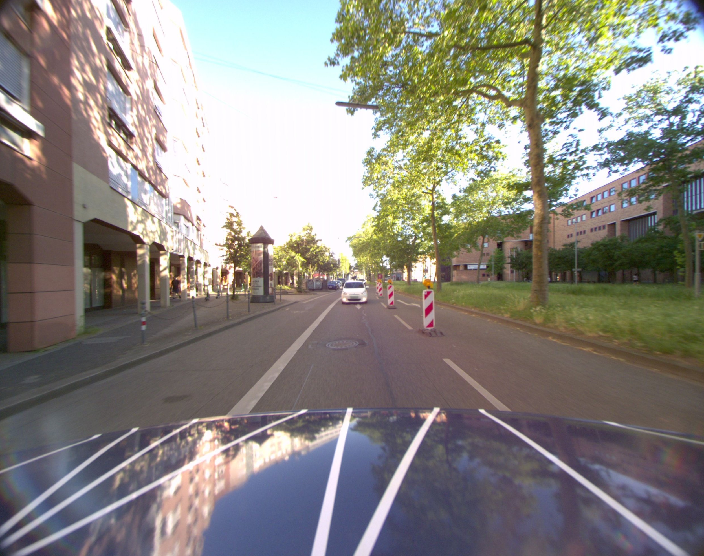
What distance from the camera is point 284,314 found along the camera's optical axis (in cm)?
1306

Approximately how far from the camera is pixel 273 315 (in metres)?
13.1

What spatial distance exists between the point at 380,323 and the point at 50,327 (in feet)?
28.9

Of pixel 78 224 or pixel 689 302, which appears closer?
pixel 78 224

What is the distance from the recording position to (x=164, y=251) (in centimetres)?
1406

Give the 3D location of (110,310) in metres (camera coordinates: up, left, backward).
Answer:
(-1.70, 12.69, -13.40)

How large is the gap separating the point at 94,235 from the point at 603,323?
652 inches

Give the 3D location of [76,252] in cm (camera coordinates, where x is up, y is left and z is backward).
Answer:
(69, 745, -688)

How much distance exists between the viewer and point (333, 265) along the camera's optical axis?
63085mm

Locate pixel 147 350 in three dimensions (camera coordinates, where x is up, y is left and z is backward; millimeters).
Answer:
(-1755, 4967, -6184)

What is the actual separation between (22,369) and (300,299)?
17313 millimetres

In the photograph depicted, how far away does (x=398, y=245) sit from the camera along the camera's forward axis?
96.9 feet

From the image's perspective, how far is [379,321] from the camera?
1014 cm

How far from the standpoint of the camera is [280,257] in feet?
150

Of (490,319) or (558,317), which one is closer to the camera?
(558,317)

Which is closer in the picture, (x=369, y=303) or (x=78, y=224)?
(x=78, y=224)

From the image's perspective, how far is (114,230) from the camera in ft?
29.2

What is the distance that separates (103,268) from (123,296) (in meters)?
2.19

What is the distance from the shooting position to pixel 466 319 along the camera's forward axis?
9.90 meters

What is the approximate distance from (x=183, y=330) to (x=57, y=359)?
126 inches

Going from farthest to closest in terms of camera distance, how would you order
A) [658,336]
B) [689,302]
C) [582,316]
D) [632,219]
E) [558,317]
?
[632,219] → [689,302] → [582,316] → [558,317] → [658,336]

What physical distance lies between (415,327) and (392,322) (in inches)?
47.4

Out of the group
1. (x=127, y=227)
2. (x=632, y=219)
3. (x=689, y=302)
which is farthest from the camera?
(x=632, y=219)
